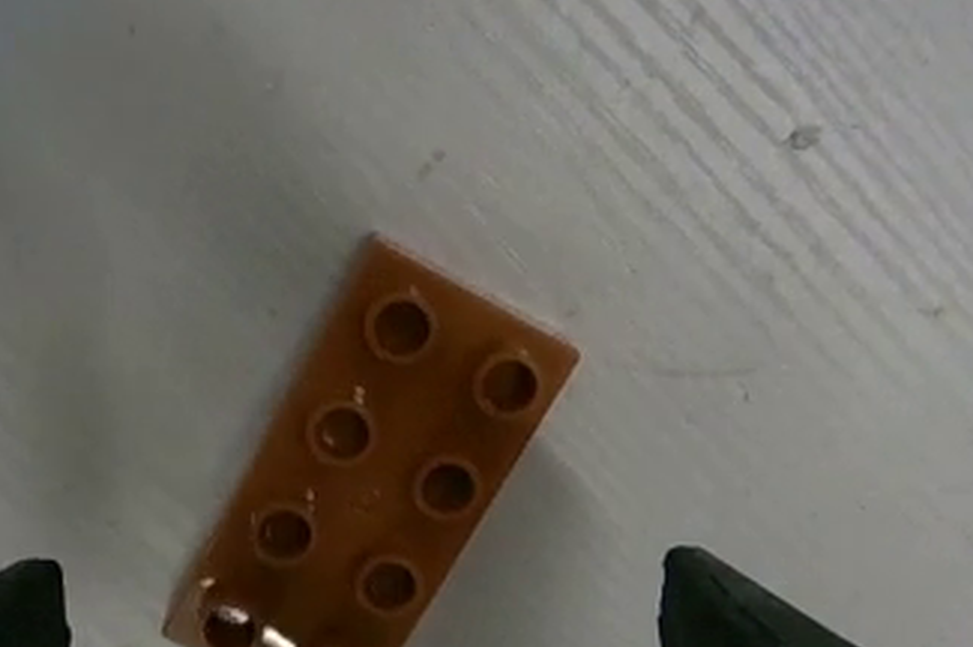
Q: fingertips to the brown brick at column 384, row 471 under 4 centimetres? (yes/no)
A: yes
